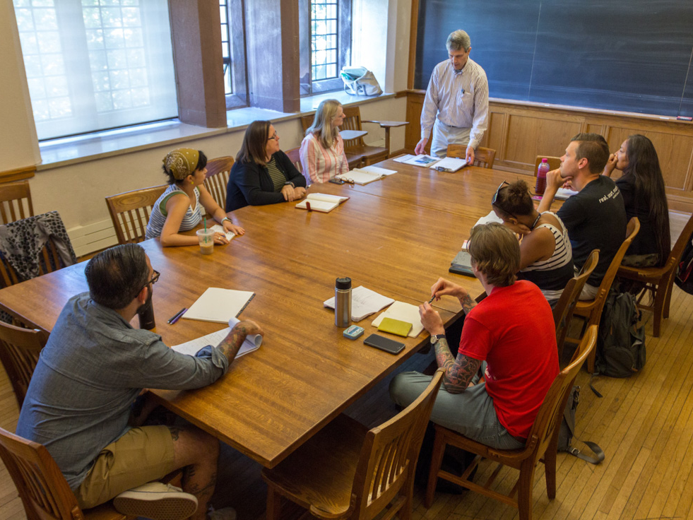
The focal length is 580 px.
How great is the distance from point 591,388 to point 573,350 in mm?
456

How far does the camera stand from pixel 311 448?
2.06 metres

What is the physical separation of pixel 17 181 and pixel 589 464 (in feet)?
12.9

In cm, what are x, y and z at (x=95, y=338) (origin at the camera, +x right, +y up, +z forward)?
(-77, -24, 177)

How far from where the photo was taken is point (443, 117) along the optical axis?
5485mm

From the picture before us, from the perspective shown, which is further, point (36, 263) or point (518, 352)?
point (36, 263)

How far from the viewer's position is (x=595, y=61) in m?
6.17

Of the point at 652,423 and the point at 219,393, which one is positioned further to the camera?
the point at 652,423

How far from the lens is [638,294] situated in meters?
4.47

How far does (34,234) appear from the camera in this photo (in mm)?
3091

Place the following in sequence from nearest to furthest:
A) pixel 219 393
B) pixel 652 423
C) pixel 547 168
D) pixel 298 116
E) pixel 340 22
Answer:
1. pixel 219 393
2. pixel 652 423
3. pixel 547 168
4. pixel 298 116
5. pixel 340 22

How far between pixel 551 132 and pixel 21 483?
6.25 meters

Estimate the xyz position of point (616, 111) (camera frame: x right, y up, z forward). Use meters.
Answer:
(2.88, 1.59, 6.14)

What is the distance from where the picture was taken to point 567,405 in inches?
103

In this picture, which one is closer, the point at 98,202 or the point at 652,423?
the point at 652,423

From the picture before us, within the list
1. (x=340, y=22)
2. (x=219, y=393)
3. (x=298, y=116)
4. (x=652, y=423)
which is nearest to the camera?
(x=219, y=393)

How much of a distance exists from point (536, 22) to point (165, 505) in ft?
20.8

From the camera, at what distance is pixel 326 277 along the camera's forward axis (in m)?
2.73

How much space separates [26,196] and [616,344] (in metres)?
3.79

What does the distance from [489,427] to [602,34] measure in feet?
17.7

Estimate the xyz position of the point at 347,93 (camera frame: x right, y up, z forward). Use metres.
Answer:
(0.01, 2.08, 7.18)

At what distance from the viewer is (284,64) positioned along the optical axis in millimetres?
5822

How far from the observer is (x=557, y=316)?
2671 millimetres
